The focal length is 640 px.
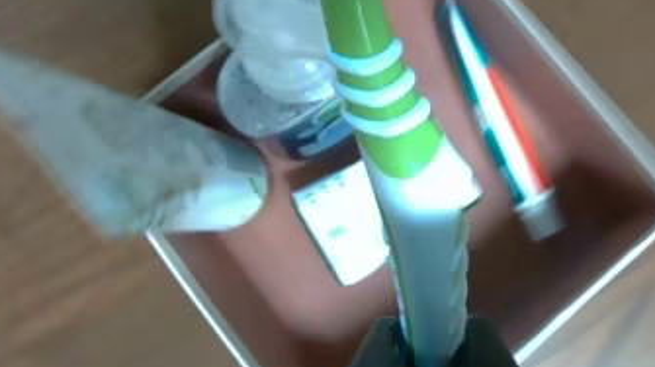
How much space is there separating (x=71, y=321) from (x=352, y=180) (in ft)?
0.591

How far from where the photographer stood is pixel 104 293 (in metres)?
0.386

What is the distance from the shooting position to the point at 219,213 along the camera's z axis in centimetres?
28.5

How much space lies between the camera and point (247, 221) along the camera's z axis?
37.6 centimetres

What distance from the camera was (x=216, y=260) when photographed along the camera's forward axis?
0.339 metres

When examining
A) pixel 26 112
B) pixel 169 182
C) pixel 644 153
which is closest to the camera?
pixel 26 112

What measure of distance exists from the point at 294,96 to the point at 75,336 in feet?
0.701

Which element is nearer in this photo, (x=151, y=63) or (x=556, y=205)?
(x=556, y=205)

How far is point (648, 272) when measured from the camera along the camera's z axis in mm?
343

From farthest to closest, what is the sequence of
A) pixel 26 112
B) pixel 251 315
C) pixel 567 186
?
1. pixel 567 186
2. pixel 251 315
3. pixel 26 112

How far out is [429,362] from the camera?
84mm

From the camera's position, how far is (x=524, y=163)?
0.334 metres

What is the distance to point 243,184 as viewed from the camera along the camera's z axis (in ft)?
0.984

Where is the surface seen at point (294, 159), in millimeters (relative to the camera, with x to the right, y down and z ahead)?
(-17, -14, 366)

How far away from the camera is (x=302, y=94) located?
259 millimetres

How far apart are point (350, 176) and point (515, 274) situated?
4.24 inches

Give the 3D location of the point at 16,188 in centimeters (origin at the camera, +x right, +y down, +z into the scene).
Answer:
(-17.8, 0.1, 39.9)

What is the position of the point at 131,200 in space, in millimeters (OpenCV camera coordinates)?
(-53, 4, 184)

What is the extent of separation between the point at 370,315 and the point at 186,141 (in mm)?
162

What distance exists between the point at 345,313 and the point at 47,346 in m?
0.167

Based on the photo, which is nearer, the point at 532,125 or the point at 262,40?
the point at 262,40

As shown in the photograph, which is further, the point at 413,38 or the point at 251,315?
the point at 413,38

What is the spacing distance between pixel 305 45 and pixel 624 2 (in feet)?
0.774
